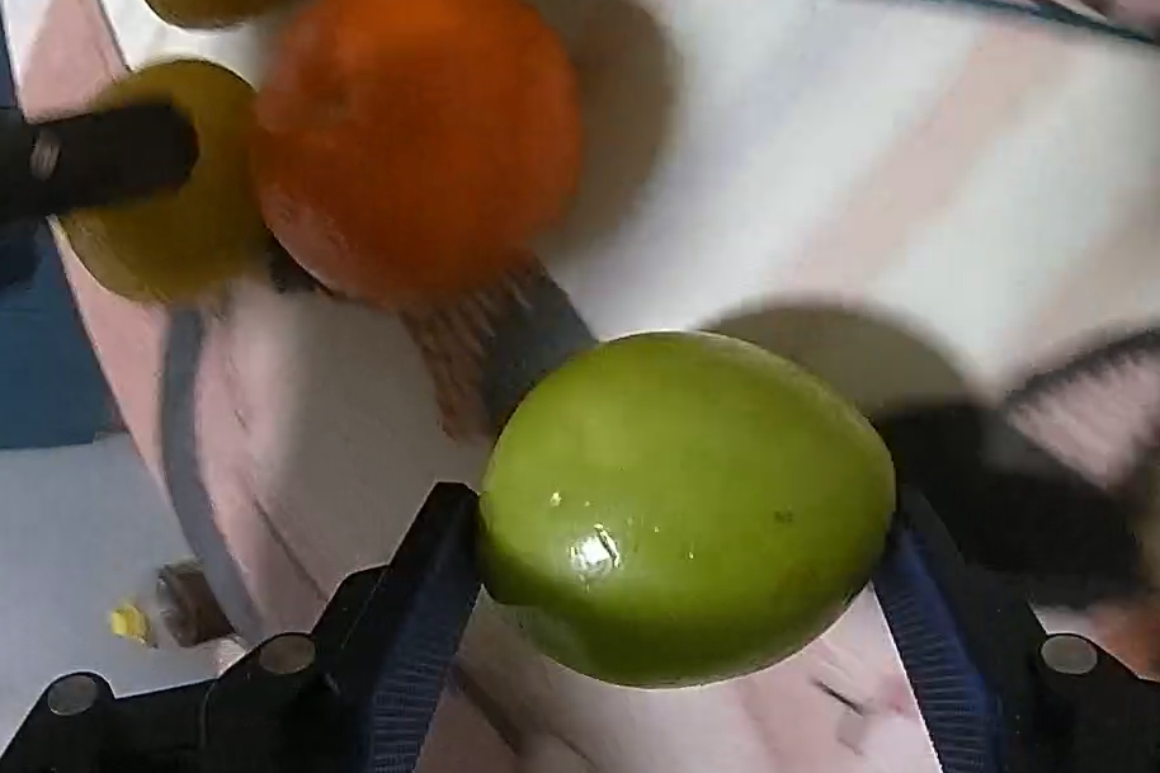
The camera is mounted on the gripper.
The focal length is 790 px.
Edge to edge, the green fruit located at (x=683, y=503) spans 5.4 cm.
Seen from the camera, the green fruit located at (x=683, y=503) lies at a depth of 8.9 cm.
From the lens, the orange located at (x=415, y=142) is about 11.4 cm away.
